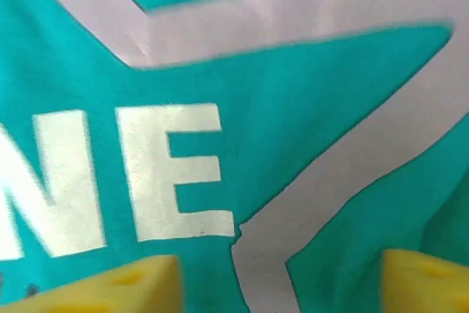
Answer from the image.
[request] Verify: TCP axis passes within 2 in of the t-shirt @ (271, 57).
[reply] yes
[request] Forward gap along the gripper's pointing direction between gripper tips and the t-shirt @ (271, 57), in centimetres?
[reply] about 2.6 cm
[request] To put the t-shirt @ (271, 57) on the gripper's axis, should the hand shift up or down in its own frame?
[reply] up
